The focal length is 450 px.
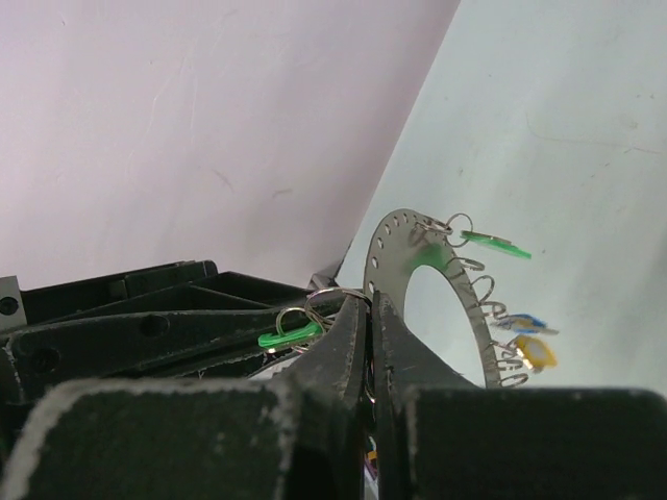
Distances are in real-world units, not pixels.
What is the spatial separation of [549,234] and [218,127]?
47.8 centimetres

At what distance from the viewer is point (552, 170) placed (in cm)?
43.4

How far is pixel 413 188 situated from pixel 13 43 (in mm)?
510

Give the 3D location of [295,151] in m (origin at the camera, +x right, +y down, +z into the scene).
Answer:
(-0.059, -0.156, 0.720)

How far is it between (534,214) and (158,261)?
546 millimetres

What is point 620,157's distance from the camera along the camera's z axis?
0.376m

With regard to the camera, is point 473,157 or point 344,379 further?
point 473,157

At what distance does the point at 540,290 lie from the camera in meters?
0.413

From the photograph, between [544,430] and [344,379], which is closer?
[544,430]

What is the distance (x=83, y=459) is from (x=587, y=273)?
41.9 centimetres

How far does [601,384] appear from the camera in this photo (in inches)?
13.51

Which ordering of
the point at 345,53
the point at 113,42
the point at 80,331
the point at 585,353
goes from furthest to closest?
1. the point at 345,53
2. the point at 113,42
3. the point at 585,353
4. the point at 80,331

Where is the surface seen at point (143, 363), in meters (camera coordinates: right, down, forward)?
(-0.066, 0.040, 0.162)

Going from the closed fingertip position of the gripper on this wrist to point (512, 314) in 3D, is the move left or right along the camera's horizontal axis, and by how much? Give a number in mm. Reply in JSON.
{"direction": "right", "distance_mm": 165}

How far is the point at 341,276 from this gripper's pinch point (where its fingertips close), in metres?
0.592

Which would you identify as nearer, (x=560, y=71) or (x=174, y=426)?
(x=174, y=426)

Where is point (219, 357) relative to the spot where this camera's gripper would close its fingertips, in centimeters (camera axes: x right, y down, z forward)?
(-5.5, 2.2, 2.2)

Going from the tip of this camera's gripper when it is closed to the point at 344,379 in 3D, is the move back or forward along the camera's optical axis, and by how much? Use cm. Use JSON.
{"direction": "back", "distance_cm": 7.0}

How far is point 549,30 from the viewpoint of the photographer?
0.483 m

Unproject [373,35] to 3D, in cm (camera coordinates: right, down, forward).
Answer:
(6.3, -33.3, 69.3)

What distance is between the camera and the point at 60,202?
2.065 ft

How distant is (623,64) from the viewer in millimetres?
395

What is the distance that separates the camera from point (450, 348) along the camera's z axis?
1.619 feet

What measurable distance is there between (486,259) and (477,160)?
129 mm

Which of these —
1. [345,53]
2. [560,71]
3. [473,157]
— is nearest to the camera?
[560,71]

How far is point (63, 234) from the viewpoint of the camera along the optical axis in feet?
2.124

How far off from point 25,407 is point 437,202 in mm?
498
